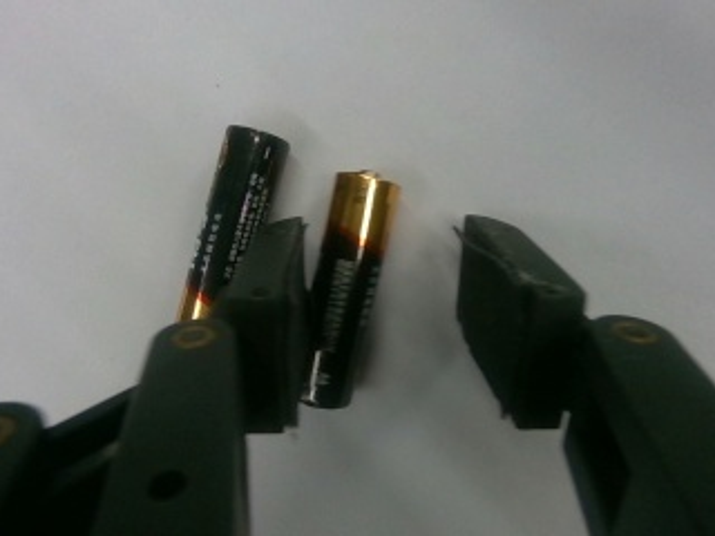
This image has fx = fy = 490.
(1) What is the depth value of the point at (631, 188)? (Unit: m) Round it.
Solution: Its depth is about 0.11 metres.
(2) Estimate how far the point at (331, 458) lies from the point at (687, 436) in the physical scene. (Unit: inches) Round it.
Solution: About 3 inches.
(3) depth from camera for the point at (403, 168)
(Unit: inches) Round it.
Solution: I'd say 4 inches.
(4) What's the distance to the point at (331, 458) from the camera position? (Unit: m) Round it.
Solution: It's 0.12 metres away.
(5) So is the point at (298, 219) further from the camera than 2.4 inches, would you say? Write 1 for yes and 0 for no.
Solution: 1
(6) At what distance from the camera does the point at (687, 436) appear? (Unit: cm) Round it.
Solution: 5 centimetres from the camera.
